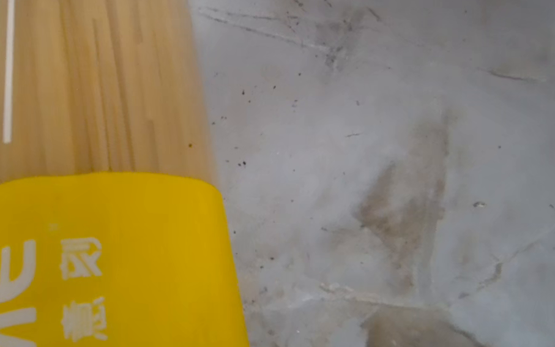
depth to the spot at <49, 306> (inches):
2.9
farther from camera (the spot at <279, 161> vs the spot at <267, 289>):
spot at <279, 161>
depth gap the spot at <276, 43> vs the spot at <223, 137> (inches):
1.0
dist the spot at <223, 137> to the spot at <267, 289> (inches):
2.0
